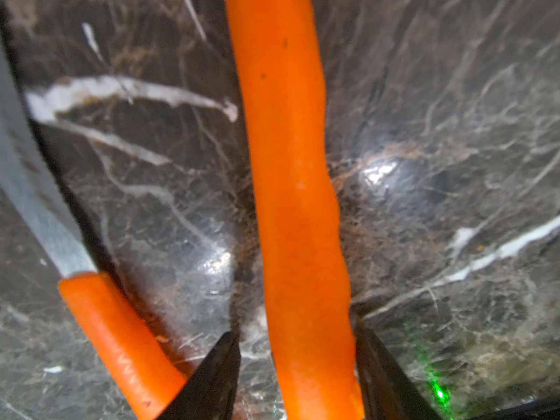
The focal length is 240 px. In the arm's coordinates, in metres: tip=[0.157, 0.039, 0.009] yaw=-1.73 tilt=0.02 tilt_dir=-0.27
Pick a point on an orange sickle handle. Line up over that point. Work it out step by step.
Orange sickle handle: at (148, 379)
Going straight down, the gripper lands at: (299, 343)
Gap right in the picture ≈ -0.058 m
Gap up in the picture ≈ -0.008 m
Picture right, in the arm's axes = (cos(yaw), sin(yaw)) = (cos(-1.73), sin(-1.73)) = (-0.159, -0.987)
Picture up, in the arm's axes = (-sin(yaw), cos(yaw)) = (0.987, -0.159)
Move = gap right × picture right + gap up × picture up = -0.058 × (-0.159, -0.987) + (-0.008) × (0.987, -0.159) = (0.001, 0.059) m
Target = tip + move = (0.157, 0.039) + (0.001, 0.059) = (0.158, 0.098) m
Length of the move = √(0.001² + 0.059²) = 0.059 m
Lined up already (within 0.02 m)? 0.059 ≥ 0.02, so no
